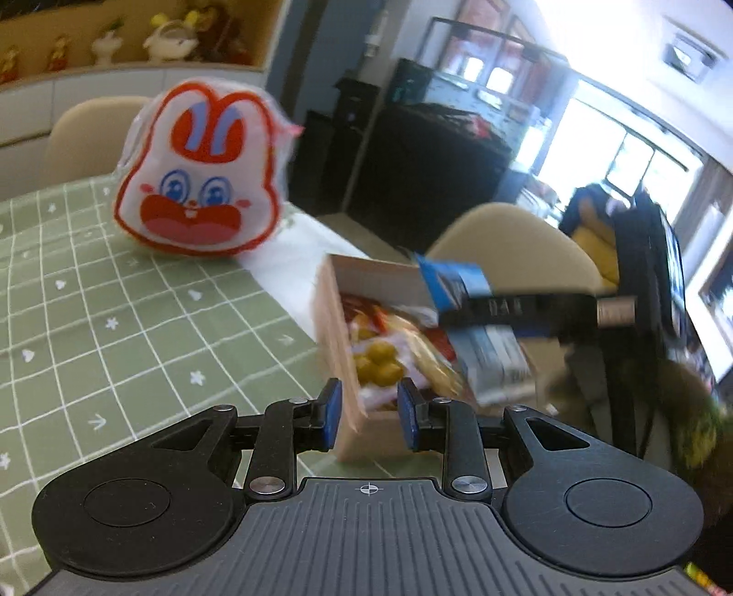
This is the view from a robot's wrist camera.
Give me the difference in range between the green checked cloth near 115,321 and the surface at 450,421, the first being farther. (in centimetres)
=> ~17.5 cm
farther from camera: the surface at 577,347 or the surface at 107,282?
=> The surface at 107,282
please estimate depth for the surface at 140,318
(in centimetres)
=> ~28.1 cm
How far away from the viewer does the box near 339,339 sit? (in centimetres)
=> ~26.5 cm
